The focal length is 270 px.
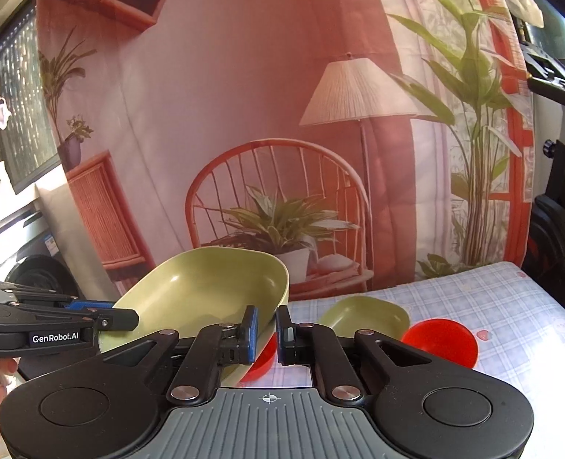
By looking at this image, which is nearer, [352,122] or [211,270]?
[211,270]

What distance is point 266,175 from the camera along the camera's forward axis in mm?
554

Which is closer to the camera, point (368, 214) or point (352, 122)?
point (352, 122)

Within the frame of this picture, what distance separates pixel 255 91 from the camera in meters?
0.482

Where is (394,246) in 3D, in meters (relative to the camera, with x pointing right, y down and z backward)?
(0.270, 0.037, -0.619)

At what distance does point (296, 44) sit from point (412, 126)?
280 mm

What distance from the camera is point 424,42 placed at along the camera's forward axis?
407mm

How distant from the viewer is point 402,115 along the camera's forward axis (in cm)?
48.2

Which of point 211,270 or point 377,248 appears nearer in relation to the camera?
point 211,270

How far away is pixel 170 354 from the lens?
7.4 cm

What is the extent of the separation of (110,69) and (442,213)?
0.839 meters

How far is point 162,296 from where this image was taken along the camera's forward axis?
0.214m

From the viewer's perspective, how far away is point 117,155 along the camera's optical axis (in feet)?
1.780

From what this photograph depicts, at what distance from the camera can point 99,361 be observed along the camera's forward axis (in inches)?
2.28

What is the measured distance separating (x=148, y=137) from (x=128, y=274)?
39.3 cm

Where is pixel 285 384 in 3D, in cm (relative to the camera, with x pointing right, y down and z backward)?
(0.8, 23.5, -37.1)

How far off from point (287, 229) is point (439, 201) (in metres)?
0.363
